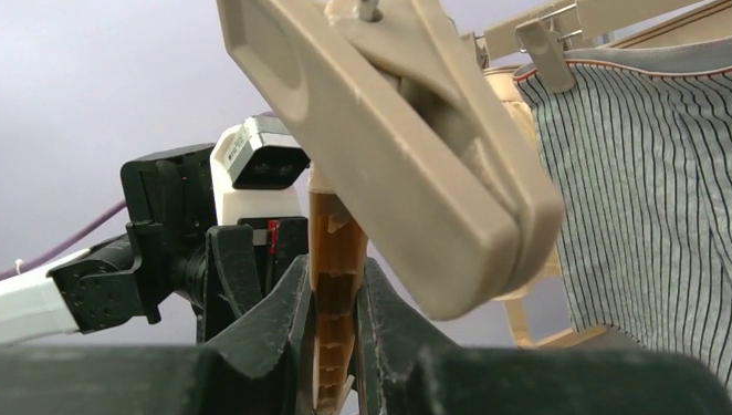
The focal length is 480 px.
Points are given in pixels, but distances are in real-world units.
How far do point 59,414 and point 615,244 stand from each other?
15.02 inches

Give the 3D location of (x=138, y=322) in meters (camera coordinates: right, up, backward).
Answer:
(-0.362, -0.183, -0.741)

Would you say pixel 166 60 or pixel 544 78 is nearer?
pixel 544 78

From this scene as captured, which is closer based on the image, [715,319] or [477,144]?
[477,144]

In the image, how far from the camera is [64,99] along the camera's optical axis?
692 millimetres

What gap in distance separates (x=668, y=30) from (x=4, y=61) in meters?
0.81

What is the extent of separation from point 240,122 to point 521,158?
0.70 m

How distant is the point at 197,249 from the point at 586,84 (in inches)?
11.13

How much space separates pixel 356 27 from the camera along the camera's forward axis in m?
0.08

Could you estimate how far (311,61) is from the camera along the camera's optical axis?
8.0cm

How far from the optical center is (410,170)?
0.225 feet

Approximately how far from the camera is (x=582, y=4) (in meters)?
0.29

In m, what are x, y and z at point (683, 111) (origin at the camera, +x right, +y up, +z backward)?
(0.179, 0.054, -0.276)

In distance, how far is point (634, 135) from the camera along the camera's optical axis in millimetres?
310

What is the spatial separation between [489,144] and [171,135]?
0.73 meters

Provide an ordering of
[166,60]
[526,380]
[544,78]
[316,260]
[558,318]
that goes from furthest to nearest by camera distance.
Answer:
[558,318] > [166,60] > [544,78] > [316,260] > [526,380]

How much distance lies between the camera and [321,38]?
7.9 cm

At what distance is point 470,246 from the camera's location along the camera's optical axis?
2.52 inches

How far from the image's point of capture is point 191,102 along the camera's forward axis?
715mm

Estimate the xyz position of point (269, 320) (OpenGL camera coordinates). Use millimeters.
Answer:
(-19, -22, -91)

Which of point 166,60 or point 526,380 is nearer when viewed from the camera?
point 526,380

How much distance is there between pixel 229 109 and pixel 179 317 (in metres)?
0.34

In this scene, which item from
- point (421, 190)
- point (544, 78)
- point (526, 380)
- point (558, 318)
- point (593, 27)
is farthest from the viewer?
point (558, 318)
